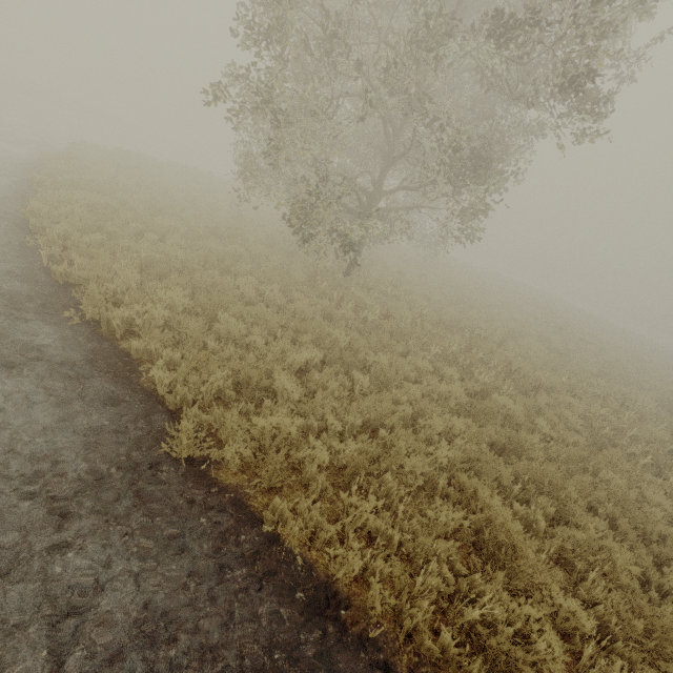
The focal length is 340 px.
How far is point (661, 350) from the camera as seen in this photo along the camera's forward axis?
29812 mm

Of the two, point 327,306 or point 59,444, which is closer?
point 59,444

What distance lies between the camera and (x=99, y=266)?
6.75 m

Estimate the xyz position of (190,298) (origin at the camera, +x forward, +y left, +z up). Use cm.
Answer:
(729, 316, 83)

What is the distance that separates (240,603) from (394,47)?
1140 cm

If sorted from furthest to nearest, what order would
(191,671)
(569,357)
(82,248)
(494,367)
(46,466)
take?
1. (569,357)
2. (494,367)
3. (82,248)
4. (46,466)
5. (191,671)

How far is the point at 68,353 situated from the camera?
5133mm

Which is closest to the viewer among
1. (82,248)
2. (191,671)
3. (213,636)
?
(191,671)

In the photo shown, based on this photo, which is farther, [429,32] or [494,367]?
[494,367]

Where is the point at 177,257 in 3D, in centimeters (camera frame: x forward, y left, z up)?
(887, 420, 209)

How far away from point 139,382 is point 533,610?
571 cm

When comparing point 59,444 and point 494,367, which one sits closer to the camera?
point 59,444

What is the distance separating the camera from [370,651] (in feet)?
10.3

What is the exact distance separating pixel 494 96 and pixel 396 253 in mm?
13663

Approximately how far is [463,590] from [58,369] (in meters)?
5.97

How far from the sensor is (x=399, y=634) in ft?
10.9

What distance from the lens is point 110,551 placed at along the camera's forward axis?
10.3 ft

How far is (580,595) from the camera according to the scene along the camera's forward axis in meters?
4.27

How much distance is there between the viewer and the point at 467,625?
3.51 metres

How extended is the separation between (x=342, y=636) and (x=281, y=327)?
20.5ft

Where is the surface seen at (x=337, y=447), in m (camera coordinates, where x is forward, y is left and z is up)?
(4.90, -0.01, -1.62)
